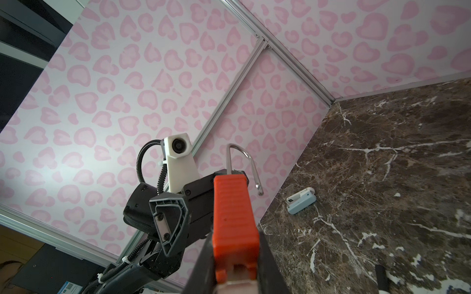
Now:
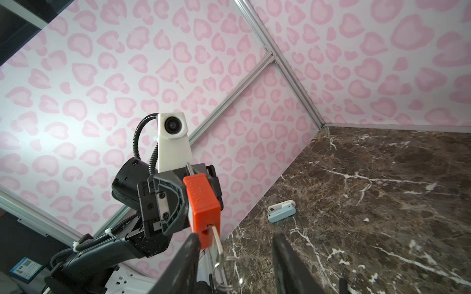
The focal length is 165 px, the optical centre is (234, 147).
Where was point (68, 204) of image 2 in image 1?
[95, 227]
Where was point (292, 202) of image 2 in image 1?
[311, 189]
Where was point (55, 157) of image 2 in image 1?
[76, 185]
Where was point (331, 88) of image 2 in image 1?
[333, 59]
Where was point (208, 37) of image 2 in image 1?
[196, 39]
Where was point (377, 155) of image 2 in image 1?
[399, 121]
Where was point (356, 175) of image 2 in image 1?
[378, 147]
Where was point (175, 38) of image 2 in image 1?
[164, 48]
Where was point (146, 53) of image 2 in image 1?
[139, 69]
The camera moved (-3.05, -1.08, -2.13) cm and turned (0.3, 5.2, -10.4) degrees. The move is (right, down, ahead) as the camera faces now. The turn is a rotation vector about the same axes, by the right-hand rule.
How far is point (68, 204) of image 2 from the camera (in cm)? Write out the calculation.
Same point in image 1: (95, 227)
Lens distortion: small, but non-square pixels can throw off triangulation
Depth by eye: about 59.6 cm
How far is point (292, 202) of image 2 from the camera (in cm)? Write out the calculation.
Same point in image 1: (311, 189)
Lens distortion: small
With the camera's turn undone = (311, 189) rotated by (-0.3, -5.2, 10.4) degrees = (285, 200)
Parallax in x = 285 - 292 = -7 px, too small to triangulate
Depth by eye: about 56.6 cm
